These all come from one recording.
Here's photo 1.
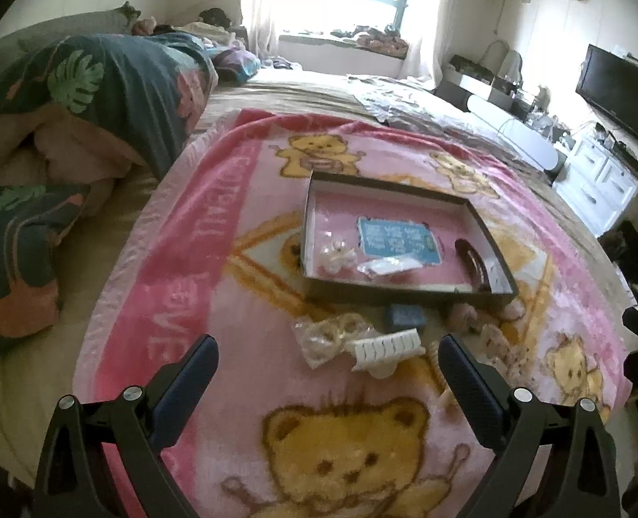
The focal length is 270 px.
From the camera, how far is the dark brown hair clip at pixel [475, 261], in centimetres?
35.1

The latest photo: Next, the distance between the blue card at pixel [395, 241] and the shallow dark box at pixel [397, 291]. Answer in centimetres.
12.2

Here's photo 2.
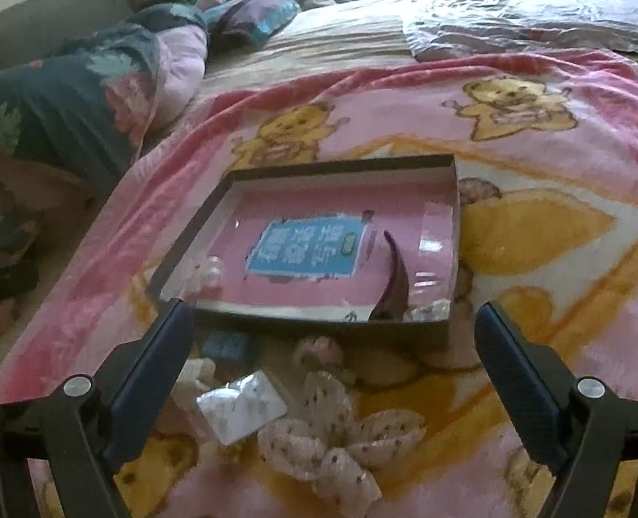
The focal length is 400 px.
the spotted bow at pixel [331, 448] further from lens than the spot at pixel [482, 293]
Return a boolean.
False

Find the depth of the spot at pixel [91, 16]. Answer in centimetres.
141.8

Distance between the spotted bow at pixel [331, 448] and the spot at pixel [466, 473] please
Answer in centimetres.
9.3

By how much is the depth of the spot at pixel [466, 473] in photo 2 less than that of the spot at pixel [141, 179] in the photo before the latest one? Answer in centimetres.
23.1

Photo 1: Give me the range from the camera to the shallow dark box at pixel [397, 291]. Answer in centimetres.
28.4

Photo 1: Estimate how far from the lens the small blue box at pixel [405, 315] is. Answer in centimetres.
27.4

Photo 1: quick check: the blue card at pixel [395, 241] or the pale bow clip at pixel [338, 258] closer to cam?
pale bow clip

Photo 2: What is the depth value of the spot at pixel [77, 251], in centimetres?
54.9

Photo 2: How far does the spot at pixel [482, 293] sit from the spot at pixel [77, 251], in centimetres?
57.7

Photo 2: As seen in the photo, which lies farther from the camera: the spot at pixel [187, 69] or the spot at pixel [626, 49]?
spot at pixel [187, 69]

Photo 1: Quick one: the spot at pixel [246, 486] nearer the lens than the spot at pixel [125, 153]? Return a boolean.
True

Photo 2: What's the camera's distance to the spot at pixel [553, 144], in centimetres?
42.7

